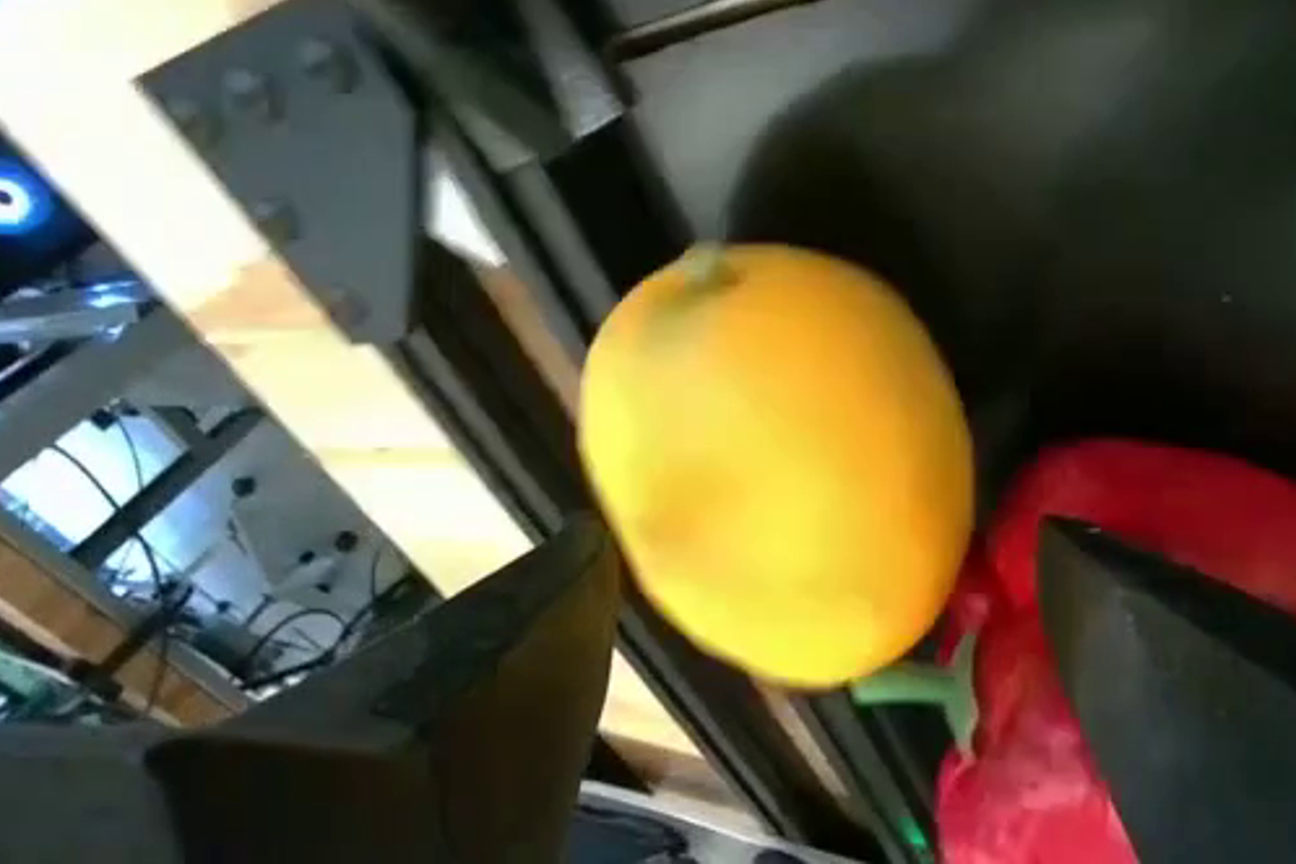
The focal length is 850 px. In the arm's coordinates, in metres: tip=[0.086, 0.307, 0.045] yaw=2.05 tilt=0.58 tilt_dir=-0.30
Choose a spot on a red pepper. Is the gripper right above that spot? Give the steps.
Red pepper: at (1268, 537)
Where the gripper would land: (832, 550)
Gap right in the picture ≈ 0.054 m
Gap up in the picture ≈ -0.005 m
Picture right, in the arm's axes = (cos(yaw), sin(yaw)) = (cos(2.05), sin(2.05)) = (-0.461, 0.887)
Picture up, in the arm's axes = (-sin(yaw), cos(yaw)) = (-0.887, -0.461)
Move = gap right × picture right + gap up × picture up = 0.054 × (-0.461, 0.887) + (-0.005) × (-0.887, -0.461) = (-0.020, 0.050) m
New position = tip + move = (0.086, 0.307) + (-0.020, 0.050) = (0.066, 0.357) m
Length of the move = √((-0.020)² + 0.050²) = 0.054 m
Lined up (within 0.02 m)? 0.054 ≥ 0.02, so no
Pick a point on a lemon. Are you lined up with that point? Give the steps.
Lemon: at (779, 459)
Where the gripper would land: (832, 550)
Gap right in the picture ≈ -0.009 m
Gap up in the picture ≈ 0.011 m
Picture right, in the arm's axes = (cos(yaw), sin(yaw)) = (cos(2.05), sin(2.05)) = (-0.461, 0.887)
Picture up, in the arm's axes = (-sin(yaw), cos(yaw)) = (-0.887, -0.461)
Move = gap right × picture right + gap up × picture up = -0.009 × (-0.461, 0.887) + 0.011 × (-0.887, -0.461) = (-0.006, -0.013) m
New position = tip + move = (0.086, 0.307) + (-0.006, -0.013) = (0.080, 0.294) m
Length of the move = √((-0.006)² + (-0.013)²) = 0.014 m
Lined up (within 0.02 m)? 0.014 < 0.02, so yes
